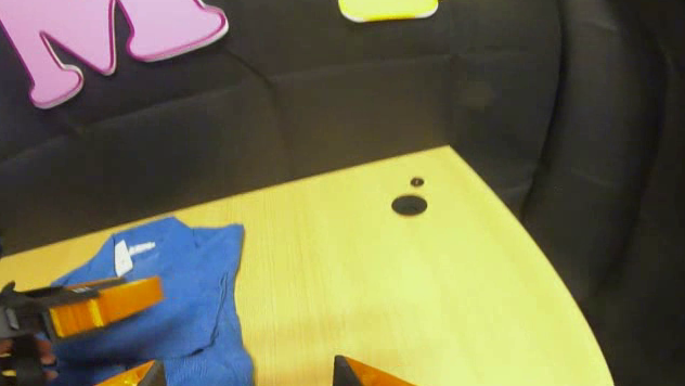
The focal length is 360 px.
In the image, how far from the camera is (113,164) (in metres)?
0.527

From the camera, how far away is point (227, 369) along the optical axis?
0.309 meters

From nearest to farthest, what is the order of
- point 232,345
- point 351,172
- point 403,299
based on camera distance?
point 232,345, point 403,299, point 351,172

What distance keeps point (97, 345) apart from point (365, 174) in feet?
1.791

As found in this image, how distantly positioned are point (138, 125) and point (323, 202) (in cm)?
34.9

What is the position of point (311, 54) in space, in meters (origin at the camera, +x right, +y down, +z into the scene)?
(-0.034, -0.240, 0.496)

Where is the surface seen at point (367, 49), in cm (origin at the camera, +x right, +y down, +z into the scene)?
(5.4, -25.5, 50.9)

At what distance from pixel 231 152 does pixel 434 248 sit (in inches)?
14.89

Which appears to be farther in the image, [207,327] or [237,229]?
[237,229]

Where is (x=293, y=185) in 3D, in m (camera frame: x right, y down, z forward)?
(-0.092, -0.015, 0.649)

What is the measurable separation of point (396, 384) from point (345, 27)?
1.686 feet

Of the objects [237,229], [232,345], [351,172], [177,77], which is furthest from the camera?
[351,172]

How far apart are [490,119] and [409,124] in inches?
7.28

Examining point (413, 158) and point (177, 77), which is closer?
point (177, 77)

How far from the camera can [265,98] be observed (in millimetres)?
528

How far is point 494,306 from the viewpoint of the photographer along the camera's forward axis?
361mm

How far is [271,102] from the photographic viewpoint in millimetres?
536

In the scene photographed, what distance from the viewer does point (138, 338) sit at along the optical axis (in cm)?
34.6

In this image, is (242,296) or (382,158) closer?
(242,296)

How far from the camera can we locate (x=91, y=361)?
306 mm

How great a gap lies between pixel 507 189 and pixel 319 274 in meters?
0.587

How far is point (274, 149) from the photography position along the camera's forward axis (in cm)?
59.8

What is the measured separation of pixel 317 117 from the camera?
0.575 metres
